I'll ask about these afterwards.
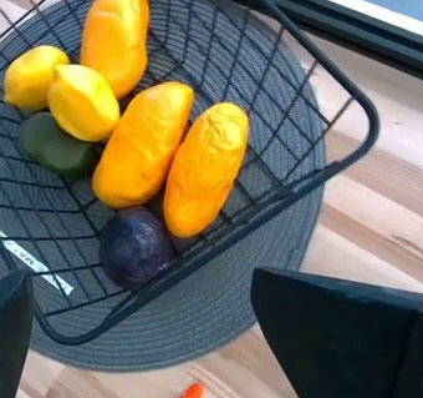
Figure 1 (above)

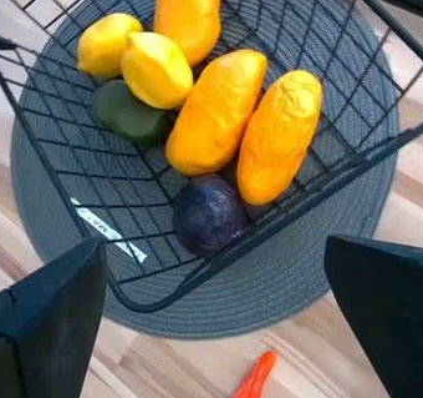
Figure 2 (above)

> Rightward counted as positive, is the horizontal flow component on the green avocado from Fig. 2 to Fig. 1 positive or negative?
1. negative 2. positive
1
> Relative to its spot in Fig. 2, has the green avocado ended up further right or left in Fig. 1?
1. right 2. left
2
